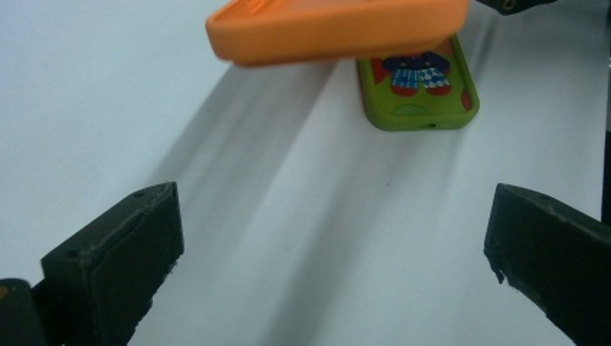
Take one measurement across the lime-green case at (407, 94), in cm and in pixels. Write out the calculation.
Actual size: about 7.7 cm
Endpoints: (365, 105), (470, 78)
Apparent size = sqrt((470 - 365)^2 + (105 - 78)^2) = 108 px
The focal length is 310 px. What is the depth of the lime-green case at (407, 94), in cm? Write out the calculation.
Distance from the camera = focal length * actual size / apparent size = 310 * 7.7 / 108 = 22.1 cm
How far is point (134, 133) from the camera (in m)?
0.202
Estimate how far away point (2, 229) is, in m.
0.176
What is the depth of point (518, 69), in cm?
23.9
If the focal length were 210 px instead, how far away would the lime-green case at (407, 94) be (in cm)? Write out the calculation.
Distance from the camera = focal length * actual size / apparent size = 210 * 7.7 / 108 = 15.0 cm
